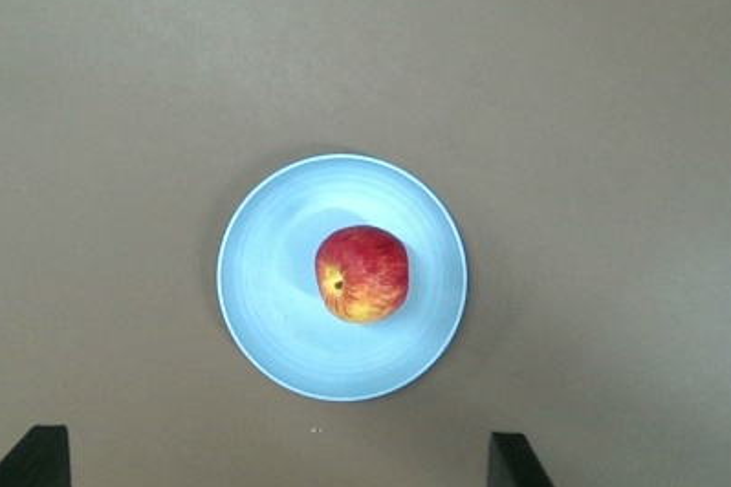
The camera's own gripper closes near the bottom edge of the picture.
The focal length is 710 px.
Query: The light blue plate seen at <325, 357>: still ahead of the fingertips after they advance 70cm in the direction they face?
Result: no
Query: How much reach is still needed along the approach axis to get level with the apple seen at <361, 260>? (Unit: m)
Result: Around 0.352m to go.
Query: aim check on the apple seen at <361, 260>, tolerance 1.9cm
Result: no
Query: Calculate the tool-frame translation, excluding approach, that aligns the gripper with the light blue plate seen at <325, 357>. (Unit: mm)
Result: The gripper should go 10mm right and 100mm down.
